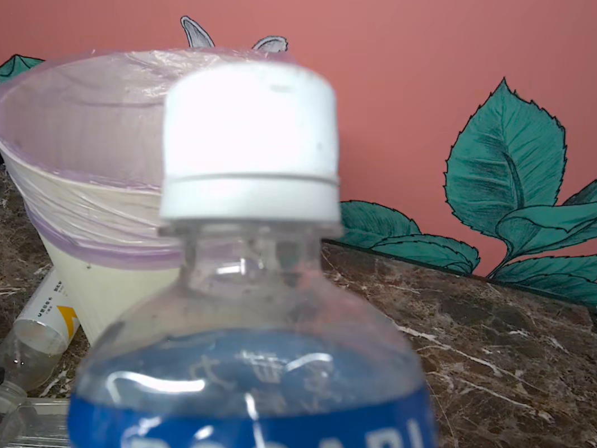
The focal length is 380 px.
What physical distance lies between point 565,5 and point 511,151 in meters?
0.161

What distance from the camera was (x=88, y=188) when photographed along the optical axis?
0.655 feet

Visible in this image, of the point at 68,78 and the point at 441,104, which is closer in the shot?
the point at 68,78

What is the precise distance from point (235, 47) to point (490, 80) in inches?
13.94

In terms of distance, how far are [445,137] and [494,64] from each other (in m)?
0.097

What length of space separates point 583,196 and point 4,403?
0.788 meters

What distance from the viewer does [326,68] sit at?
23.52 inches

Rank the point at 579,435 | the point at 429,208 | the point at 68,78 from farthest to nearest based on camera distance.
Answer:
the point at 429,208 > the point at 579,435 > the point at 68,78

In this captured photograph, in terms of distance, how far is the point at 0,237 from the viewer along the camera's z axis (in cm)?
57.1

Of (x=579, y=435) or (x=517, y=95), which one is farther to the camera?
(x=517, y=95)

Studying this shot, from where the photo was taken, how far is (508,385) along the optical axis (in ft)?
1.684

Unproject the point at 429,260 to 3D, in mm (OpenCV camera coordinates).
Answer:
(225, 67, 717)

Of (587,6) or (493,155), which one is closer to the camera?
(587,6)

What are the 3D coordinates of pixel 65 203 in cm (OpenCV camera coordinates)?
(-13.8, -1.2, 20.8)

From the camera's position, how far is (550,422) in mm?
482

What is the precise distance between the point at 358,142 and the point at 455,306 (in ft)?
0.911

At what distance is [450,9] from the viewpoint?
54.2cm

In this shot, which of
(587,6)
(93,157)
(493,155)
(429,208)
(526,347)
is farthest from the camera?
(429,208)

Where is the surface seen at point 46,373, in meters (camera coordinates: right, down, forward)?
(-0.301, 0.166, 0.392)

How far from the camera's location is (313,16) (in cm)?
56.8

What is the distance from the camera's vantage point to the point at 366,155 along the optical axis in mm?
648

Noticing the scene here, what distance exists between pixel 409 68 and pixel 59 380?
0.598 metres

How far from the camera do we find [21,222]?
608 mm
